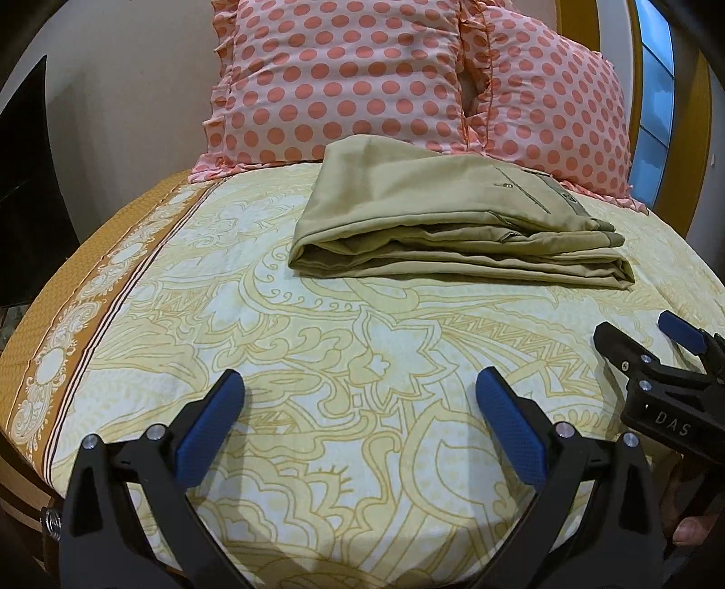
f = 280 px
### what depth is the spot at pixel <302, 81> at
33.2 centimetres

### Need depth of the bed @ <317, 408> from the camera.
10.1 centimetres

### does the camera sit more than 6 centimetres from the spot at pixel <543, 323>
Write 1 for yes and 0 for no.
1

